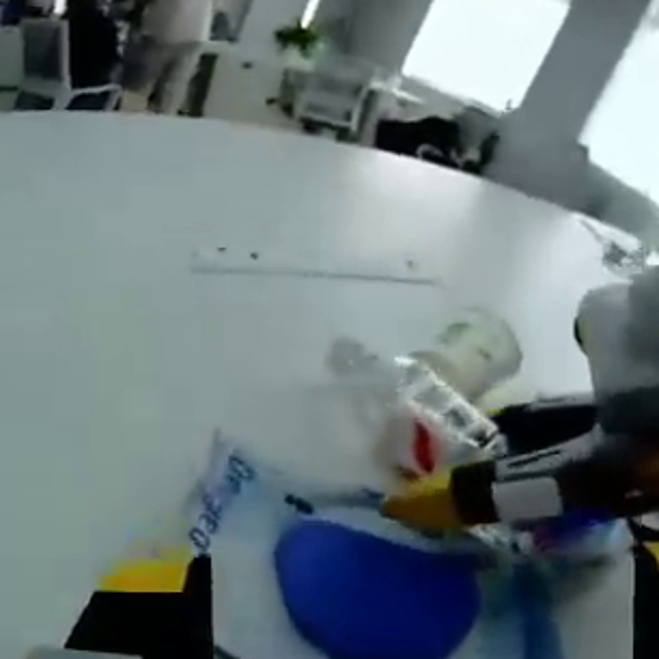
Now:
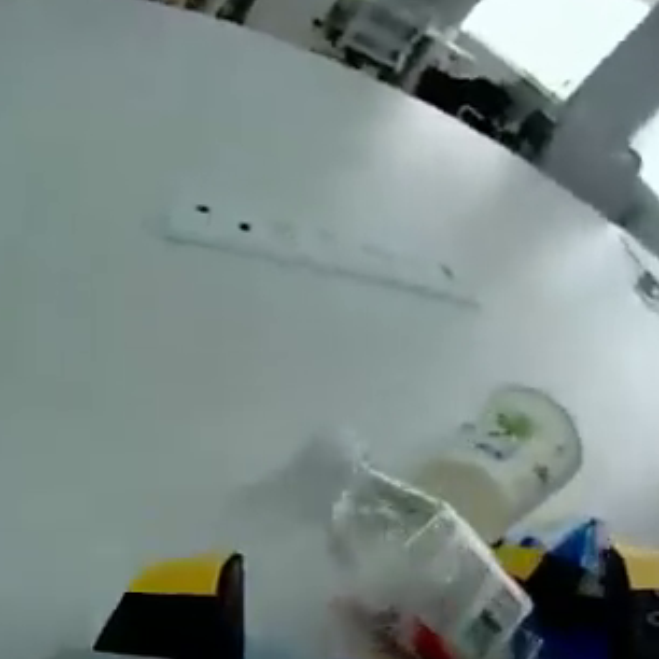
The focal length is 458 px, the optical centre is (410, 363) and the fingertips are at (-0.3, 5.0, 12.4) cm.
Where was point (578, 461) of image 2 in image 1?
[518, 353]
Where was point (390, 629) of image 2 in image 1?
[397, 457]
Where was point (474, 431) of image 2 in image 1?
[433, 338]
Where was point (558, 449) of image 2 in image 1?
[494, 339]
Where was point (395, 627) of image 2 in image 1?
[399, 452]
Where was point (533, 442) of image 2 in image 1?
[471, 334]
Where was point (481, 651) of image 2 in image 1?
[464, 451]
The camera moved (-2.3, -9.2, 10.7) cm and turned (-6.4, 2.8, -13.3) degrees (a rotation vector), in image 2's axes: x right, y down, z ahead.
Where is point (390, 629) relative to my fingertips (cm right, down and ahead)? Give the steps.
Match in image 1: (397, 457)
Lens distortion: too large to triangulate
Depth by eye ≈ 17.3 cm
Right of the camera ≈ -0.8 cm
Down from the camera ≈ 11.5 cm
Offset = (right, down, depth) - fingertips = (-0.8, 11.5, 17.3) - (-0.3, 5.0, 12.4) = (-0.5, 6.5, 4.9) cm
Between the fingers? no
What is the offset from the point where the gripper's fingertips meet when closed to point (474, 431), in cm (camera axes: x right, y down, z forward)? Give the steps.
Match in image 1: (433, 338)
Lens distortion: small
With the camera's turn undone = (433, 338) rotated by (6.4, -2.8, 13.3) degrees = (422, 290)
Disparity in y = 290 - 431 = -141 px
Pixels from centre = 290 - 363 = -73 px
Depth = (focal length × move down - pixels from centre × move ahead) / disparity = (458 × (-9.2) - (-73) × 10.7) / (-141) = (-4213.6 - (-781.1)) / (-141) = -3432.5 / (-141) = 24.3 cm
Right of the camera = (x - centre x) × depth / focal length = (474 - 410) × 24.3 / 458 = 3.4 cm
Down from the camera = (y - centre y) × depth / focal length = (431 - 363) × 24.3 / 458 = 3.6 cm
Offset = (right, down, depth) - fingertips = (3.4, 3.6, 24.3) - (-0.3, 5.0, 12.4) = (3.7, -1.4, 11.9) cm
Between the fingers? no
